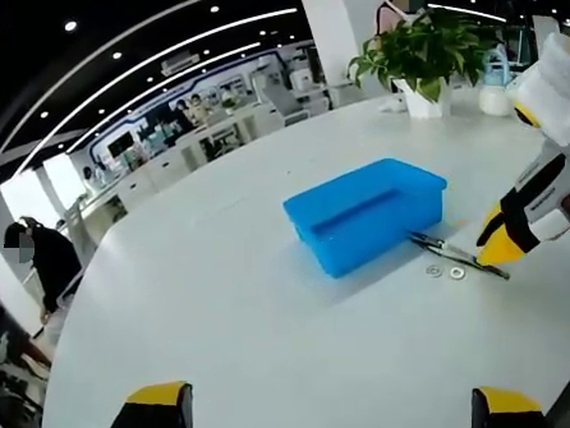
<question>Which one is closer up, pixel column 527, row 276 or pixel column 394, row 176?</question>
<answer>pixel column 527, row 276</answer>
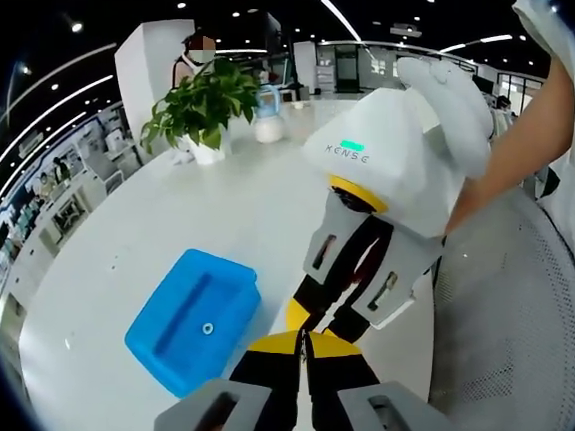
<question>Which one is closer up, pixel column 217, row 259 or pixel column 287, row 179?</question>
<answer>pixel column 217, row 259</answer>
